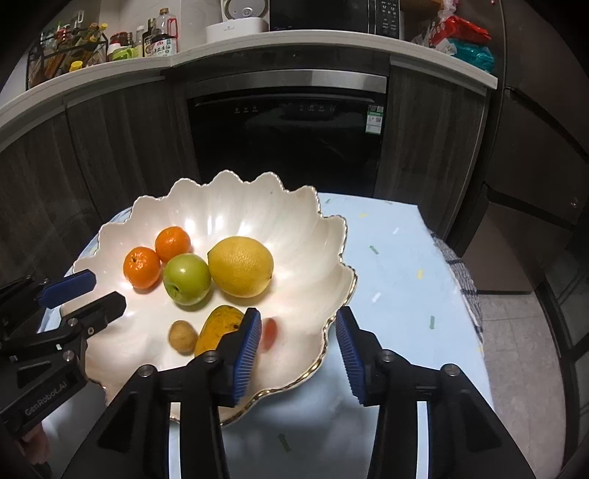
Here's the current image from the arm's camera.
Is the yellow lemon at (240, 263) too wide to fit between gripper fingers opened all the way to 0.042 meters?
Yes

As the camera sees it, how much left or right, up or down, and forward or back does the yellow lemon at (240, 263) need to travel to get to the green apple at (187, 276)?
0.049 meters left; 0.012 meters down; 0.001 meters back

